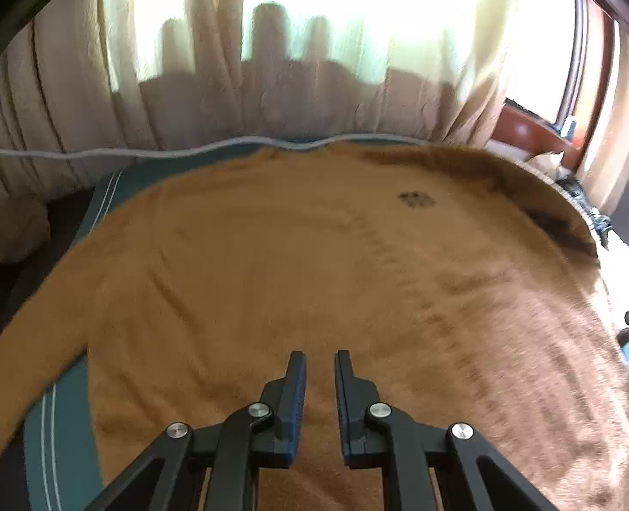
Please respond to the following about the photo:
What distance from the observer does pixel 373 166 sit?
36.4 centimetres

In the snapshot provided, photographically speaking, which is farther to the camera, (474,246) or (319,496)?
(474,246)

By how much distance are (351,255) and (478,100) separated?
19.73 inches

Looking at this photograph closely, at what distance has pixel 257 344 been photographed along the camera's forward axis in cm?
15.4

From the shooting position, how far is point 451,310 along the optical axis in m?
0.180

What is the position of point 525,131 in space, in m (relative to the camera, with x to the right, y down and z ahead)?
(0.633, -0.410, 0.567)

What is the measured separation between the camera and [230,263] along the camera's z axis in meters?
0.205

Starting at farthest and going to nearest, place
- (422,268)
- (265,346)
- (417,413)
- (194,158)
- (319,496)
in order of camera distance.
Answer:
(194,158), (422,268), (265,346), (417,413), (319,496)

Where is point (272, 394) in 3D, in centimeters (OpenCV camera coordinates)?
(-1.5, 4.7, 8.3)

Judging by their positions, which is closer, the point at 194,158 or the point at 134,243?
the point at 134,243

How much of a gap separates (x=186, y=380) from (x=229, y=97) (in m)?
0.391

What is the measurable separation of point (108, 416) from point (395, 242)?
258 mm

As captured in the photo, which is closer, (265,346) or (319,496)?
(319,496)

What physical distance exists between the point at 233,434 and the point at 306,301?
0.406 ft

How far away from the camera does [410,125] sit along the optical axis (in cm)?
49.4

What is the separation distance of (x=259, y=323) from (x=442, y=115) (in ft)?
1.866

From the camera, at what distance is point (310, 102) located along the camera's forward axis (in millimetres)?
410

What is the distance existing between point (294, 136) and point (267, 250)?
1.023ft

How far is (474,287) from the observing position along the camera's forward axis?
19.9 cm

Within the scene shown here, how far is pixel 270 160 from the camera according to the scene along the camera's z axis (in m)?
0.352

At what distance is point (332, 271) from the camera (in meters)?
0.204

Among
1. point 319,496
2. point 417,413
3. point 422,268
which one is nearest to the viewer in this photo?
point 319,496

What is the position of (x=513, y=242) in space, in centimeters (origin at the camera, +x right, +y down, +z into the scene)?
(23.8, -2.5, 25.7)
